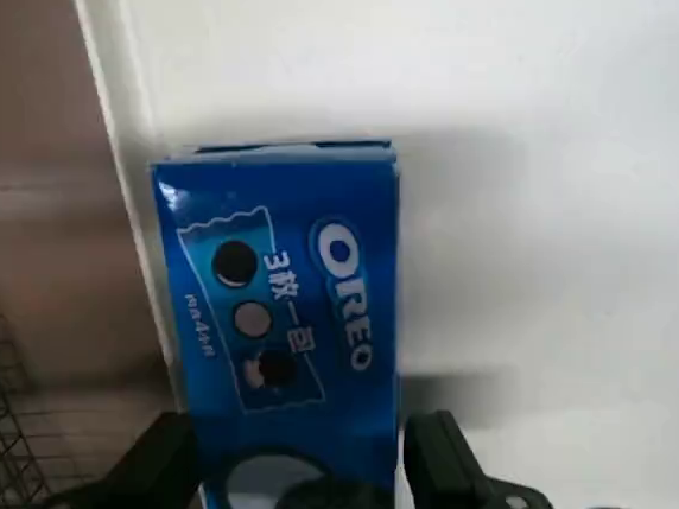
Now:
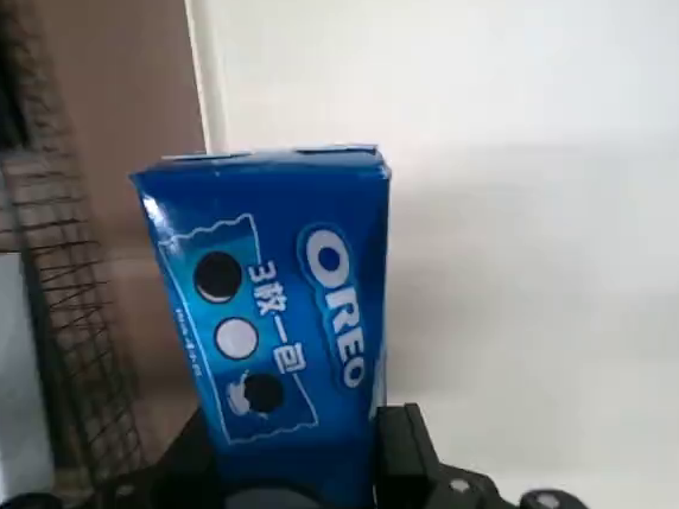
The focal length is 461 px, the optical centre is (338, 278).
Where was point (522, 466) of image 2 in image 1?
[570, 475]
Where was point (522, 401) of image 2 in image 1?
[577, 390]
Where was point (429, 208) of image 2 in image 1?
[452, 100]
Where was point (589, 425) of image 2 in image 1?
[669, 421]
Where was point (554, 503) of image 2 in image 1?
on the gripper
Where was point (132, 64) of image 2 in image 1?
out of view
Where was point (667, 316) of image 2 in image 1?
out of view
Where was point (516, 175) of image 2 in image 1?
[597, 40]
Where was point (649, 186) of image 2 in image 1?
out of view
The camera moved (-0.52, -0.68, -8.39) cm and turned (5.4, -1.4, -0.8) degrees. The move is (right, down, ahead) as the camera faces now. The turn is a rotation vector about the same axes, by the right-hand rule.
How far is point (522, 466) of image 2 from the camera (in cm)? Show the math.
Same point in image 1: (570, 475)
Lens distortion: small
Corrected for the turn = (570, 475) rotated by (-5.4, 1.4, 0.8) degrees = (593, 535)
Shift in x = 593 - 522 = 71 px
Pixels from centre = 593 - 338 = 255 px
Depth = (focal length · move right - pixels from centre · move ahead) / shift = (461 · (-0.52) - 255 · (-8.39)) / 71 = (-239.72 - (-2139.45)) / 71 = 1899.73 / 71 = 26.8 cm
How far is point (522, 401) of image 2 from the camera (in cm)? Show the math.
Same point in image 1: (577, 390)
Lens distortion: small
Corrected for the turn = (577, 390) rotated by (-5.4, 1.4, 0.8) degrees = (597, 443)
Shift in x = 597 - 522 = 75 px
Pixels from centre = 597 - 338 = 259 px
Depth = (focal length · move right - pixels from centre · move ahead) / shift = (461 · (-0.52) - 259 · (-8.39)) / 75 = (-239.72 - (-2173.01)) / 75 = 1933.29 / 75 = 25.8 cm
